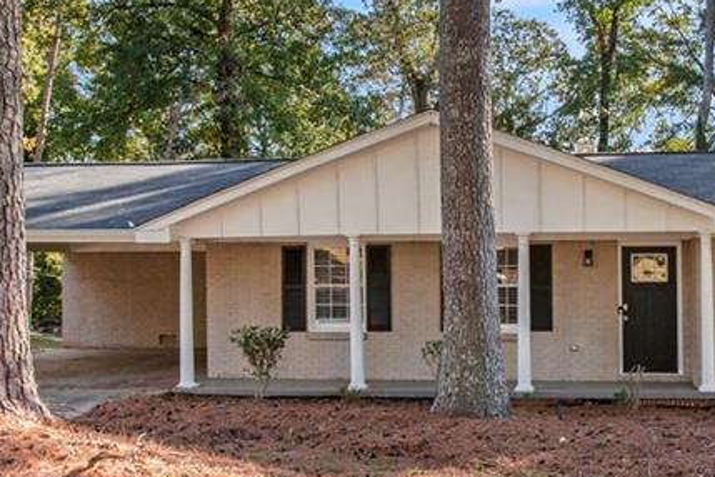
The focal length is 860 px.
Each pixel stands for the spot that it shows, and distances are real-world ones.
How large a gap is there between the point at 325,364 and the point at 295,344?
1.80 ft

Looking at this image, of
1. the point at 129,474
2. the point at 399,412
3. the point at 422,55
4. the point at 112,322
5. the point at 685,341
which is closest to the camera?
the point at 129,474

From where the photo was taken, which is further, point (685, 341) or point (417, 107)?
point (417, 107)

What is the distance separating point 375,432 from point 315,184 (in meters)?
4.27

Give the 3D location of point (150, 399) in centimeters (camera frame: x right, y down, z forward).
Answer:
(-261, 214, 1214)

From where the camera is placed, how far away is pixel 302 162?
12185 millimetres

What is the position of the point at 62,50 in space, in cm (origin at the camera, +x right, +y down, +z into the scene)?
(-903, -593, 3044)

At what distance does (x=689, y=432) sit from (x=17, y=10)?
23.9 feet

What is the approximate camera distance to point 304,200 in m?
12.3

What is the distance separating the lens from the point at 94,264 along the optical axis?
19704mm

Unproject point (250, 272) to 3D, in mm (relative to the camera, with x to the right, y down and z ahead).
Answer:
(-1529, 541, 13853)

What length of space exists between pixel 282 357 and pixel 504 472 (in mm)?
6654

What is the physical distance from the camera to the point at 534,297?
12.4 m

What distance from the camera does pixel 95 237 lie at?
43.3ft

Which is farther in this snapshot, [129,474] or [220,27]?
[220,27]

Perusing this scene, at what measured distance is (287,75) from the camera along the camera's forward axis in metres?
25.3

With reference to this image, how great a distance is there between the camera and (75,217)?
13848 millimetres

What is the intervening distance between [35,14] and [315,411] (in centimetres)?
1999

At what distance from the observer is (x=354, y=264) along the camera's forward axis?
1219 centimetres

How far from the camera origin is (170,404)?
11701mm

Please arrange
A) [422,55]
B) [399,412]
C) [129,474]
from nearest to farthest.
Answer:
[129,474]
[399,412]
[422,55]

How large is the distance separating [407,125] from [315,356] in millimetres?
3948

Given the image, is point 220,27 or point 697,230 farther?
point 220,27
